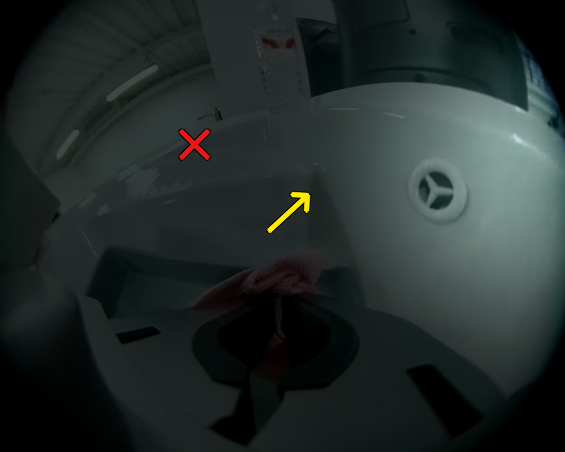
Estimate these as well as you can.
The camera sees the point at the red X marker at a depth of 21.7 centimeters.
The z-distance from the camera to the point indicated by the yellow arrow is 13.1 centimeters.
